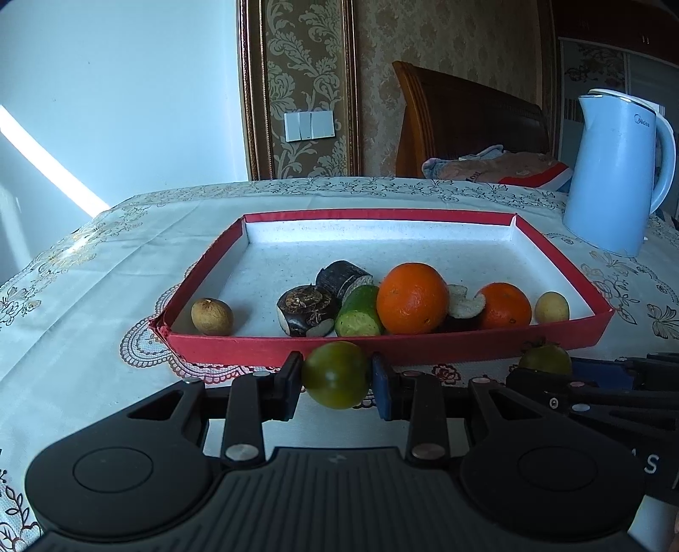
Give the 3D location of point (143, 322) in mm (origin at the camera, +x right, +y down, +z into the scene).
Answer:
(-163, 33, 234)

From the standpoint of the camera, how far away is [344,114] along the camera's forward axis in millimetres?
955

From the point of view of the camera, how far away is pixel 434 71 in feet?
3.694

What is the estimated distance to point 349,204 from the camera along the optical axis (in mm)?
456

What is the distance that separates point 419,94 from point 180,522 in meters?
1.322

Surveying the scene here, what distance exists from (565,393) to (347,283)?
0.154m

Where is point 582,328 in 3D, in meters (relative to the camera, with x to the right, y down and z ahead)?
(0.170, 0.031, 0.169)

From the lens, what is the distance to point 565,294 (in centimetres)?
23.1

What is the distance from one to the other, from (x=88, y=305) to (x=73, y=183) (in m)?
0.640

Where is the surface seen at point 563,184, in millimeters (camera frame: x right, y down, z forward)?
(1196, -515, 1293)

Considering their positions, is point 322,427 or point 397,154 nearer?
point 322,427

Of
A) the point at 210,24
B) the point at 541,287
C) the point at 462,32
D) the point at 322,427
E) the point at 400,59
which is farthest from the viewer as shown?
the point at 462,32

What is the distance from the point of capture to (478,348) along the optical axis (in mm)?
175

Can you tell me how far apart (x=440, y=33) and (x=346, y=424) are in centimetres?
164.7

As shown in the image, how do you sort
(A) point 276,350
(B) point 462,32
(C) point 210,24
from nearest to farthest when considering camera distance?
(A) point 276,350 → (C) point 210,24 → (B) point 462,32

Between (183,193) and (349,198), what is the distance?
375 millimetres

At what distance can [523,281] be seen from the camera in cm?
26.5

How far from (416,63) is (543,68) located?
1768 mm

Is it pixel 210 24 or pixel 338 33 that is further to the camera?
pixel 338 33

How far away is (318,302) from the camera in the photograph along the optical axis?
0.694ft

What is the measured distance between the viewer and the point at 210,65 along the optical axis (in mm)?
681

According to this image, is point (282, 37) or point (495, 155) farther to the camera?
point (495, 155)

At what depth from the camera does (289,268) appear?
29.9cm
